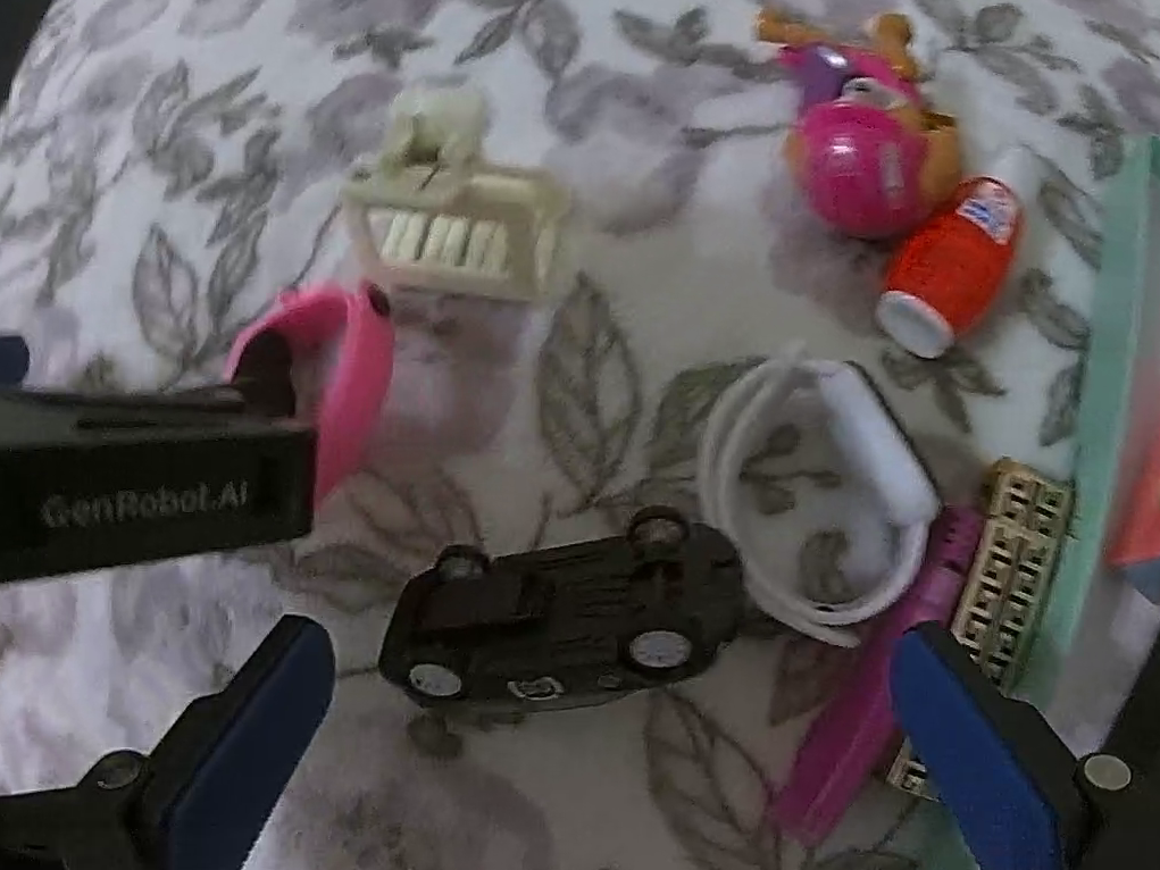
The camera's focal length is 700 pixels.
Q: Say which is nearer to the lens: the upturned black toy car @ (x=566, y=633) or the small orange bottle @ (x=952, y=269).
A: Pretty sure it's the upturned black toy car.
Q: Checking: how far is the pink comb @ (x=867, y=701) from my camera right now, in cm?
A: Around 13.0 centimeters.
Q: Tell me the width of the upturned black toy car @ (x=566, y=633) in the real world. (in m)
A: It measures about 0.032 meters.
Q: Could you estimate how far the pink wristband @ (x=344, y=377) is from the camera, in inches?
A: I'd estimate 5.7 inches.
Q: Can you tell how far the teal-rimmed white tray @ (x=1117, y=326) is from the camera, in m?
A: Approximately 0.142 meters.
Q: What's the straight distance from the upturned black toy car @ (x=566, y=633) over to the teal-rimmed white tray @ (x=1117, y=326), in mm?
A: Roughly 152 millimeters.
